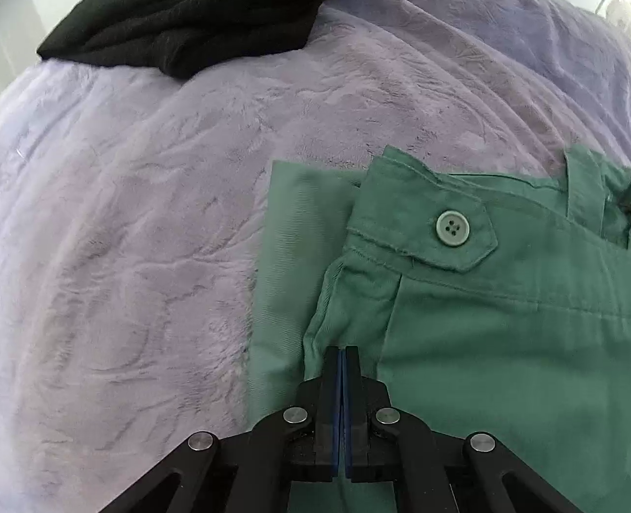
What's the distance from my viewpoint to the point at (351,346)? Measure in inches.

The point at (351,346) sits about 4 inches away.

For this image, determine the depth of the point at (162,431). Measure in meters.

Somewhere near 0.10 meters.

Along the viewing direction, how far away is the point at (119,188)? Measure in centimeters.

15 centimeters from the camera.

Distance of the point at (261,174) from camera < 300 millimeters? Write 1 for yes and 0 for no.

1

